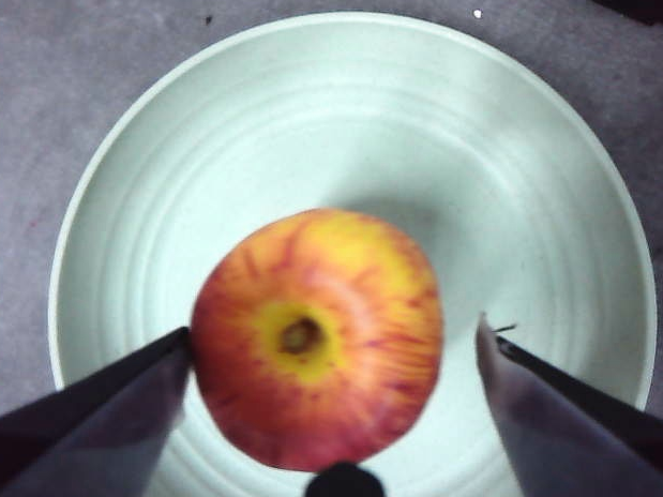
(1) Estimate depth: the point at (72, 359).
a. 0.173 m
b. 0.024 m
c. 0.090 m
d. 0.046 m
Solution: a.
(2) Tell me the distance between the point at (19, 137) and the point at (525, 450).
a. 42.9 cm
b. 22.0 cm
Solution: b.
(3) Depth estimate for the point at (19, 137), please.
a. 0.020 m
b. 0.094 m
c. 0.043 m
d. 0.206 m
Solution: d.
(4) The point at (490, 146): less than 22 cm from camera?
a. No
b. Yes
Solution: b.
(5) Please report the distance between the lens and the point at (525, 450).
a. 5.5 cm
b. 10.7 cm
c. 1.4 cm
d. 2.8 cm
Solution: b.
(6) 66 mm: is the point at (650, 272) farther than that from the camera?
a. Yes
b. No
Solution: a.
